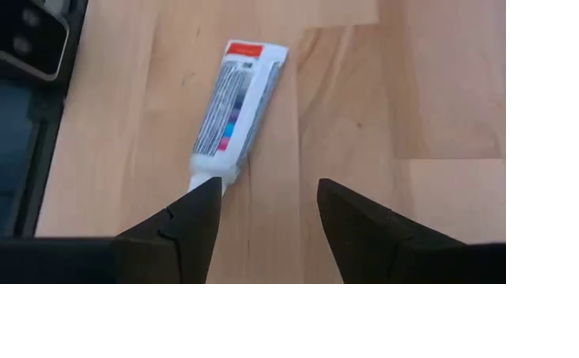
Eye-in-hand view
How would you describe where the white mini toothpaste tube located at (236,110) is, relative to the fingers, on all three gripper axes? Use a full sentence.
The fingertips will meet the white mini toothpaste tube located at (236,110) after a gripper-frame move of 18 millimeters left, 25 millimeters up and 33 millimeters forward.
